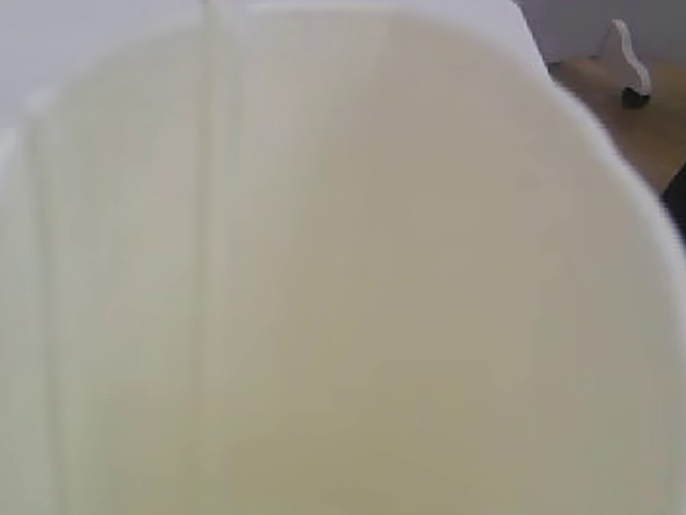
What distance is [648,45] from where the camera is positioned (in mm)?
1801

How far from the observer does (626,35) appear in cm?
176.1

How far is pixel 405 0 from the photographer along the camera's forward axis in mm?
473

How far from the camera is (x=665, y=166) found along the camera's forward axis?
161.5 centimetres

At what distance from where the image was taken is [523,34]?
0.461m
